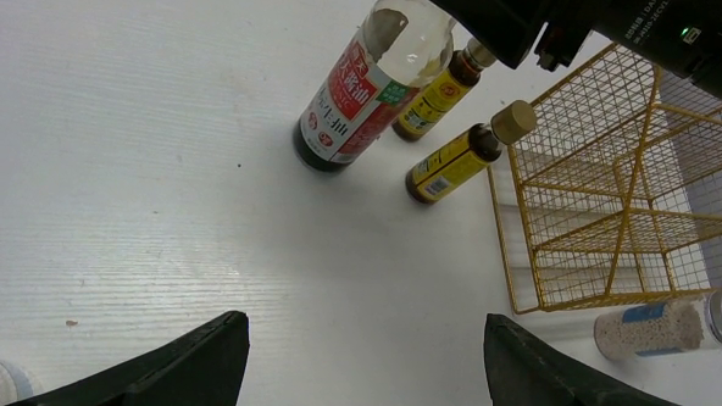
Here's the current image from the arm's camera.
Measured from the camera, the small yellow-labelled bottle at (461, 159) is 432 millimeters away.
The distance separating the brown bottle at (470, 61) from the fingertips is 341 millimeters.
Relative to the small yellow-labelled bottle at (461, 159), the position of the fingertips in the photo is lower.
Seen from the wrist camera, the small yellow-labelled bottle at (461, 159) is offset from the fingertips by 76 millimeters to the right.
